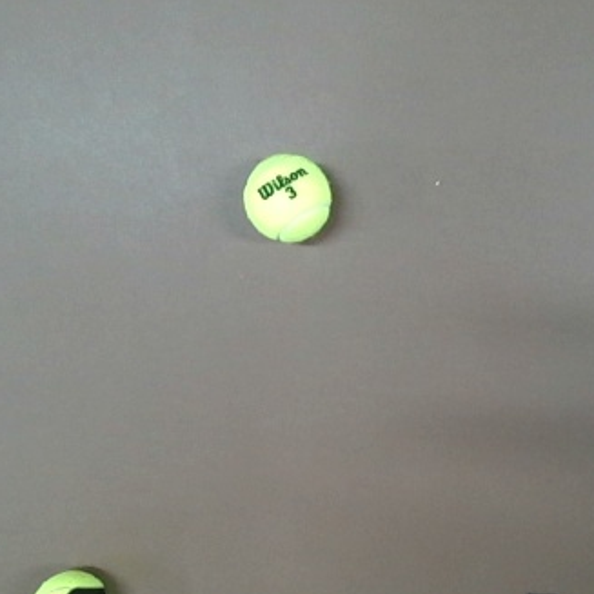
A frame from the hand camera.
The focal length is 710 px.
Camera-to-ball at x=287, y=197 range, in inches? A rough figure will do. 21
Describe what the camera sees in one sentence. A yellow-green Wilson 3 tennis ball sits on a plain gray surface, with part of another yellow-green rounded object with a black patch at the bottom left edge.
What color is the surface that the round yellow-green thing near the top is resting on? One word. Gray
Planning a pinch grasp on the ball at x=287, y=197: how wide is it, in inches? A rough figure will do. 3
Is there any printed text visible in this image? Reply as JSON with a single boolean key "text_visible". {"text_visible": true}
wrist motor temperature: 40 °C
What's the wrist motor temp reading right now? 40 °C
